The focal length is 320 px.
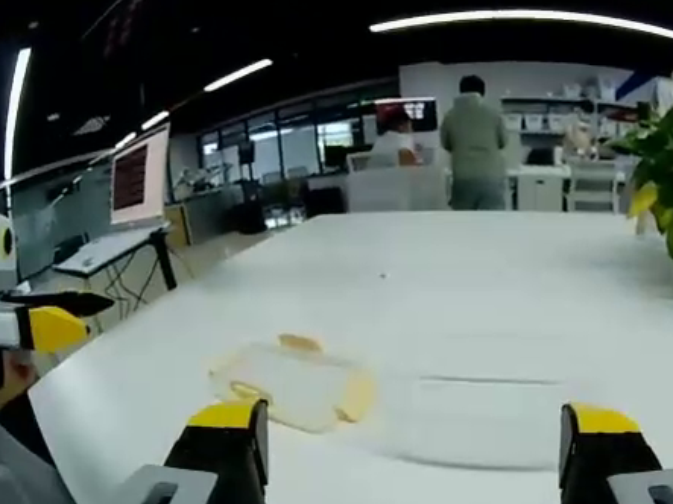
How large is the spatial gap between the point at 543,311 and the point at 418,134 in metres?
3.169

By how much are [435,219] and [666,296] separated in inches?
28.77

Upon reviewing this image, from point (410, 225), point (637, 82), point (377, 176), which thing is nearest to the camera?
point (410, 225)

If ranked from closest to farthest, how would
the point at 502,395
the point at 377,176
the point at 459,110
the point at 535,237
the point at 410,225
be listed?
1. the point at 502,395
2. the point at 535,237
3. the point at 410,225
4. the point at 377,176
5. the point at 459,110

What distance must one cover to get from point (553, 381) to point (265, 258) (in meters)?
0.718

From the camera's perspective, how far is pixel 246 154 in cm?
539.4

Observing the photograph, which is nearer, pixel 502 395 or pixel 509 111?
pixel 502 395

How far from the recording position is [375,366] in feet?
1.122

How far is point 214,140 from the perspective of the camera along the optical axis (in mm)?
6252

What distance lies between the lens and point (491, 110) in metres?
2.116

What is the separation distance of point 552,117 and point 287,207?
183.59 inches

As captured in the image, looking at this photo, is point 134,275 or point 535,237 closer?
point 535,237

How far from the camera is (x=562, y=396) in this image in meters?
0.224

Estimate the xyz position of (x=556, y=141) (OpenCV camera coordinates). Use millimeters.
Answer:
(3522, -1911, 4182)

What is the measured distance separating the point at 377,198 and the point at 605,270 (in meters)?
1.143

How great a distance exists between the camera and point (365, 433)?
0.251 meters

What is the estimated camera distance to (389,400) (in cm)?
28.7

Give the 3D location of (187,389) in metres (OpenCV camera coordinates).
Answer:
(-0.195, 0.164, 0.347)

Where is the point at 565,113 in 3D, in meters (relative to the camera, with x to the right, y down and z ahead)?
(3.688, -2.450, 4.024)

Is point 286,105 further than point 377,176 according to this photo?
Yes

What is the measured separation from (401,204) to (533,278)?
3.391ft

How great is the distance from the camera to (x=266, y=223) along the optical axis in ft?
16.731

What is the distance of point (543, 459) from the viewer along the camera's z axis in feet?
0.565
